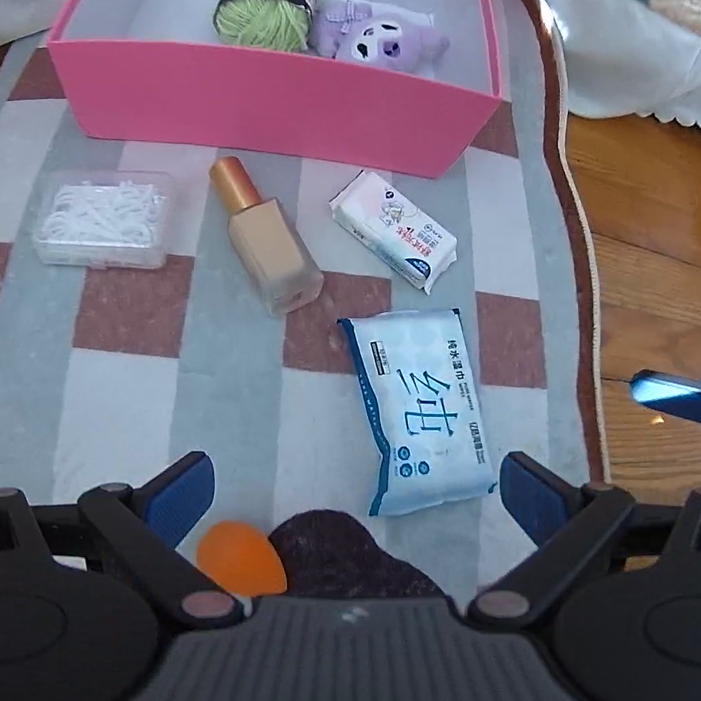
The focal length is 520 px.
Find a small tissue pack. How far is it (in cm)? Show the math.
Pixel: (393, 231)
Edge pixels: (343, 188), (445, 270)
Size in pixels = sqrt((445 - 343)^2 + (270 - 188)^2) = 131 px
Real size ≈ 9.2 cm
Depth = focal length * real size / size in pixels = 520 * 9.2 / 131 = 36.5 cm
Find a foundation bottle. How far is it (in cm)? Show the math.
Pixel: (266, 246)
Edge pixels: (234, 249), (287, 217)
Size in pixels = sqrt((287 - 234)^2 + (249 - 217)^2) = 62 px
Real size ≈ 3.9 cm
Depth = focal length * real size / size in pixels = 520 * 3.9 / 62 = 32.7 cm
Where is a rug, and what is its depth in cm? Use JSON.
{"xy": [11, 357], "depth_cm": 27.4}
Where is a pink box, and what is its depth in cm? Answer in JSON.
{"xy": [274, 95], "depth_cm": 28.5}
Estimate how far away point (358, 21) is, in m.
0.357
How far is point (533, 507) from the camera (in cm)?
11.3
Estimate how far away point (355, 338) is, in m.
0.326
